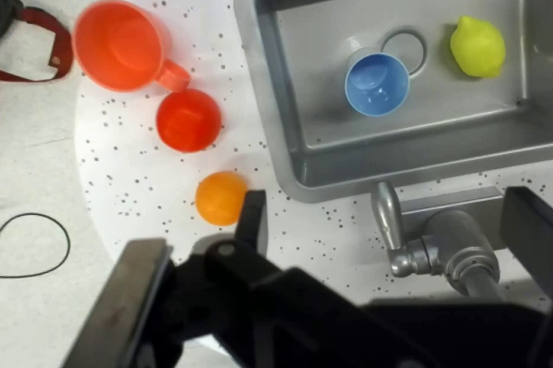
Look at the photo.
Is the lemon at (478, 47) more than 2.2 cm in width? yes
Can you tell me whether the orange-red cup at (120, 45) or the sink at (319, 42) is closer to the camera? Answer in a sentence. Of the orange-red cup at (120, 45) and the sink at (319, 42), the one in front from the camera's view is the orange-red cup.
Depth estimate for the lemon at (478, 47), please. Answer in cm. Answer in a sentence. From the lens, the lemon at (478, 47) is about 34.9 cm away.
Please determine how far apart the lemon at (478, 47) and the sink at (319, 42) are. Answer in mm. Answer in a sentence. The real-world distance between the lemon at (478, 47) and the sink at (319, 42) is approximately 130 mm.
